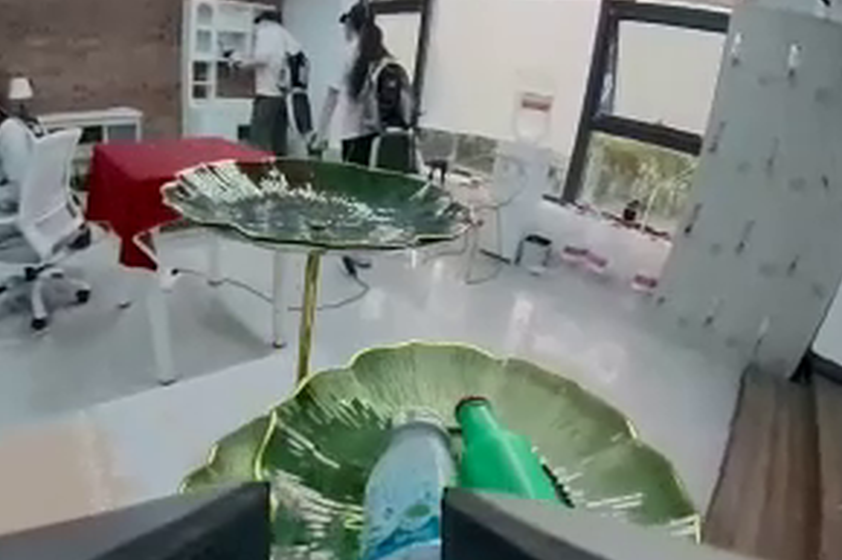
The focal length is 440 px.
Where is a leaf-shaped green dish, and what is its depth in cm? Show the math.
Location: (294, 204)
Opposite edges: (169, 204), (460, 204)
Size in pixels = 460 - 169 = 291 px
True size ≈ 16.9 cm
Distance from the camera = focal length * true size / size in pixels = 440 * 16.9 / 291 = 25.6 cm
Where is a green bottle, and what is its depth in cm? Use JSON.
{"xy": [500, 462], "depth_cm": 18.0}
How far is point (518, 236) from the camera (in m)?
3.03
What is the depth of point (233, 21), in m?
4.32
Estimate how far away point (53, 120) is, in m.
3.54
